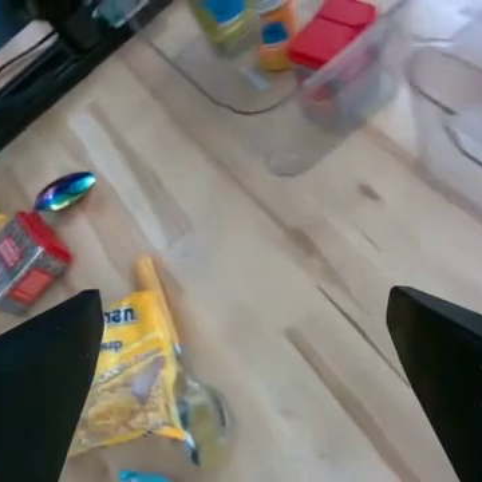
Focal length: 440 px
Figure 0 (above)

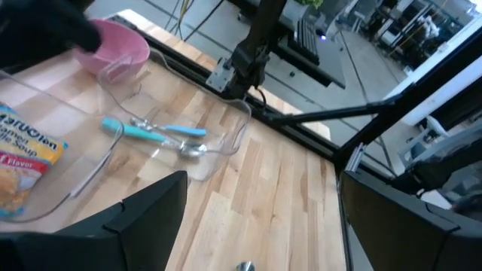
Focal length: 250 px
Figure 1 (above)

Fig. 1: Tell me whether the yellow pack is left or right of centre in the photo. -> left
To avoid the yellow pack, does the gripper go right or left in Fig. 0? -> right
